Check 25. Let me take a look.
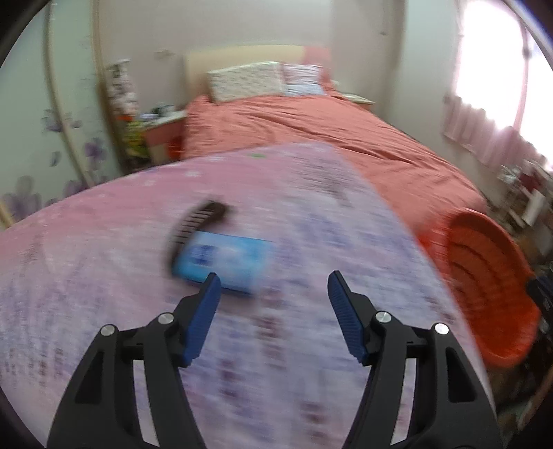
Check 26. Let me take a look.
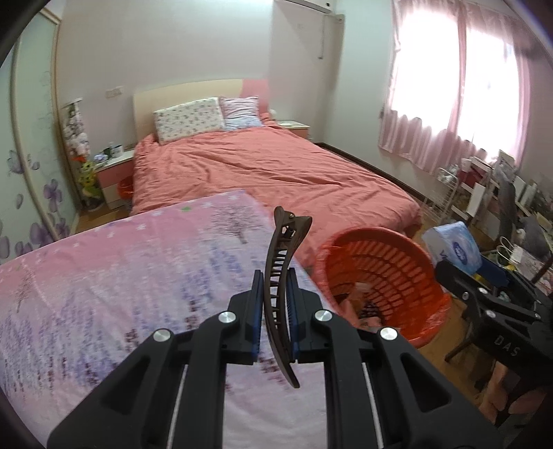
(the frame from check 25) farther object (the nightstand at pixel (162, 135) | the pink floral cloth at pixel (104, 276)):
The nightstand
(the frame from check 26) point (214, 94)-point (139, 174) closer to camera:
Point (139, 174)
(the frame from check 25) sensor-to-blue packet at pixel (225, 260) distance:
16.9 centimetres
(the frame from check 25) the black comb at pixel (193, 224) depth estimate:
19.9 centimetres
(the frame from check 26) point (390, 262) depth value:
46.1 centimetres
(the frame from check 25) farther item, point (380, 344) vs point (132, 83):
Point (132, 83)
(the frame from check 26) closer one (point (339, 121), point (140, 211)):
Point (140, 211)
